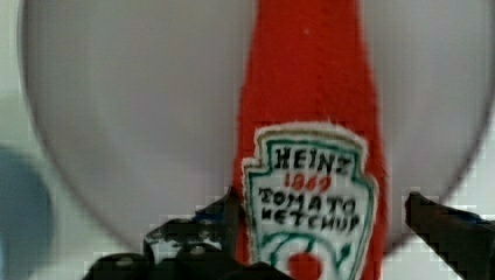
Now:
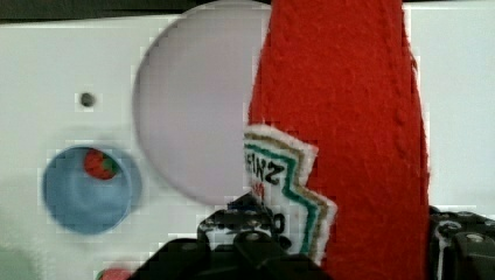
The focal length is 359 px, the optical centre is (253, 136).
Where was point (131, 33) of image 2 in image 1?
out of view
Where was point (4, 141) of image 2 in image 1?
out of view
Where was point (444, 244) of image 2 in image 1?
on the gripper
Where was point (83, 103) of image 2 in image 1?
out of view
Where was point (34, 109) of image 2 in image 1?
out of view
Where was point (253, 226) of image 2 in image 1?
on the gripper
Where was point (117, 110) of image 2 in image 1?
out of view
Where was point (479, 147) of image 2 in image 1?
out of view
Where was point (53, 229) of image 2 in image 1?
out of view
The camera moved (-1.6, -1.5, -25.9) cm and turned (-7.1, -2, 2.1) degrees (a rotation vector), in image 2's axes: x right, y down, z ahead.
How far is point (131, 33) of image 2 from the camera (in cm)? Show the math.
In image 1: out of view, so can't triangulate
Depth by eye ≈ 44.5 cm
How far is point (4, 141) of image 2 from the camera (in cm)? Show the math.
In image 1: out of view, so can't triangulate
Depth by eye ≈ 46.3 cm
